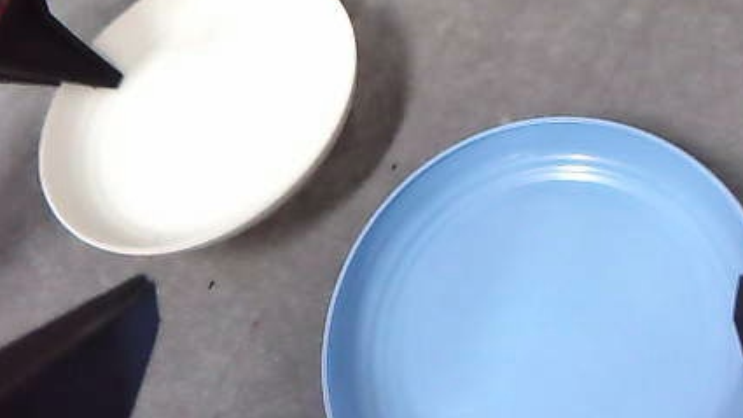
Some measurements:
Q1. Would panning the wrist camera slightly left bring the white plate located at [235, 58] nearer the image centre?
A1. Yes.

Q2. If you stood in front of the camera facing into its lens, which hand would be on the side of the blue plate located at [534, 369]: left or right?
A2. Left.

